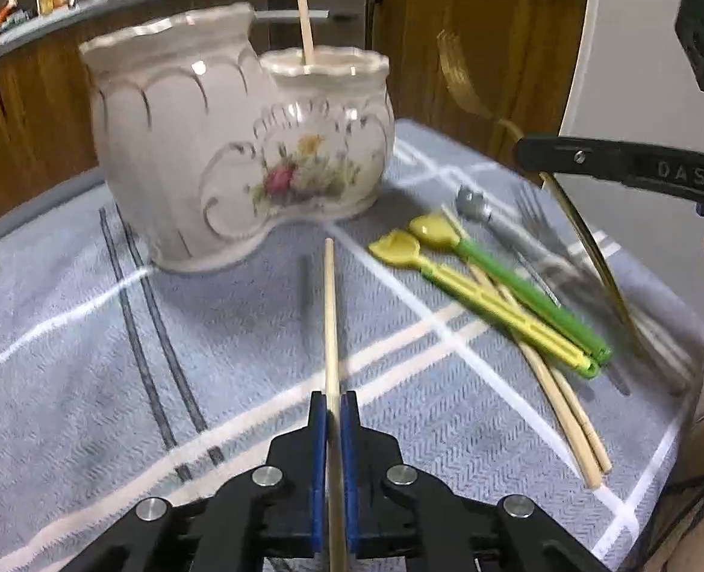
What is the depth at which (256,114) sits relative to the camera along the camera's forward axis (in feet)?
0.501

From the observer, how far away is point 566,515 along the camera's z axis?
10.8cm

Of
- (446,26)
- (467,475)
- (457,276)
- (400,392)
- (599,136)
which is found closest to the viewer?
(467,475)

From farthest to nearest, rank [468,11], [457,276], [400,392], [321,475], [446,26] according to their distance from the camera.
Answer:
[446,26] > [468,11] > [457,276] > [400,392] > [321,475]

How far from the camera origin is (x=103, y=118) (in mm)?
132

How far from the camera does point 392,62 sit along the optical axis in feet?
1.858

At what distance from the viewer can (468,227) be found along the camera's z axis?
23.9 centimetres

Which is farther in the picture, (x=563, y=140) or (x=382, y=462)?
(x=563, y=140)

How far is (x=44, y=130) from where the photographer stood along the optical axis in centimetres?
97.4

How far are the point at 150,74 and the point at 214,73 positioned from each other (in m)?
0.027

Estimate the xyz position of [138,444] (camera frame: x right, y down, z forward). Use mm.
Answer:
(-85, 62, 120)

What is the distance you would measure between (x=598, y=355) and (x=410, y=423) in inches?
4.29

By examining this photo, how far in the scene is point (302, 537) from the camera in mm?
60

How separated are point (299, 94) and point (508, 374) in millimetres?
172

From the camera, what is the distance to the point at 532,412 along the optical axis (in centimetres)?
14.3

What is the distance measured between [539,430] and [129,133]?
0.720ft

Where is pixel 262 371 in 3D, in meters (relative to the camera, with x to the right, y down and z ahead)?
(-0.038, 0.036, 0.152)

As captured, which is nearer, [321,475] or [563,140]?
[321,475]

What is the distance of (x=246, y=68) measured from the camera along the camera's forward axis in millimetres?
140

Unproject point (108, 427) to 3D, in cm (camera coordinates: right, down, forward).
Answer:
(-10.2, 5.8, 12.3)

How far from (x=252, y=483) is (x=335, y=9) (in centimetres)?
79.4

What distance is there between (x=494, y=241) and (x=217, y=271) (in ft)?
0.566

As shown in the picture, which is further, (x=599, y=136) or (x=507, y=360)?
(x=599, y=136)
